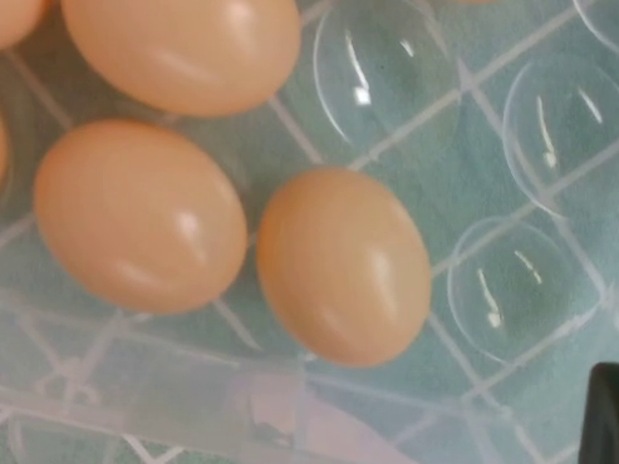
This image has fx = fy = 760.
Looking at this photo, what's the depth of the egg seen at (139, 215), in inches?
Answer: approx. 7in
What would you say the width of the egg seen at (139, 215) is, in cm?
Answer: approx. 5cm
